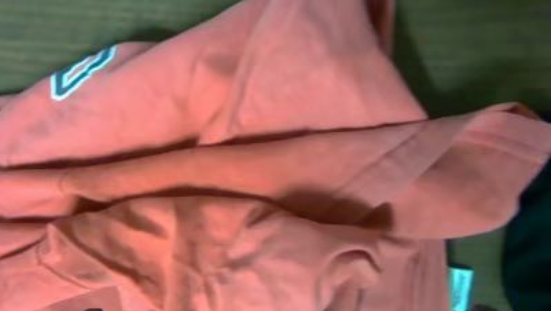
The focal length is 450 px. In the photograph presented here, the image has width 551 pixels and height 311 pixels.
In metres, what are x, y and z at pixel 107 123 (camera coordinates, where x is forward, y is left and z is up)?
(0.253, 0.094, 0.018)

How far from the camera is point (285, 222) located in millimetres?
223

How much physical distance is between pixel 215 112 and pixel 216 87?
0.044ft

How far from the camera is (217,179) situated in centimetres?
24.1

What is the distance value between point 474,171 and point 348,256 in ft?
0.24

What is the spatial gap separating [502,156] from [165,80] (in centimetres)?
17.6

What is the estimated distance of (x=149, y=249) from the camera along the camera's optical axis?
0.23 metres

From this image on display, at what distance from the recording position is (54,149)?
0.26 metres

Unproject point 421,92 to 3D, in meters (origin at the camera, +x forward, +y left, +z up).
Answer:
(0.250, -0.081, 0.035)

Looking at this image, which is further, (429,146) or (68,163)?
(68,163)

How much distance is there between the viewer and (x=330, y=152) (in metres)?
0.23

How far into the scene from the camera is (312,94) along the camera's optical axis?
0.762 feet

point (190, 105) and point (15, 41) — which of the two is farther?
point (15, 41)

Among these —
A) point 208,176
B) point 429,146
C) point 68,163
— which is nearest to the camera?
point 429,146

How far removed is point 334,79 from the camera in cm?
22.8

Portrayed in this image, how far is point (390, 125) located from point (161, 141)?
12.7 centimetres

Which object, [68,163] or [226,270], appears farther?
[68,163]

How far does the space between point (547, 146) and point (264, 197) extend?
0.14 m

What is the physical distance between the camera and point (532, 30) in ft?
0.79

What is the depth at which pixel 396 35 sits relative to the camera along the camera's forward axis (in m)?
0.25

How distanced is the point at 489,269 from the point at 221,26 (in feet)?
0.67

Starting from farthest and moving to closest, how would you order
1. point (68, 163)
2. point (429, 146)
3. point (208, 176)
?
point (68, 163)
point (208, 176)
point (429, 146)

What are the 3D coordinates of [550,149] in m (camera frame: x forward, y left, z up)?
(0.200, -0.125, 0.003)
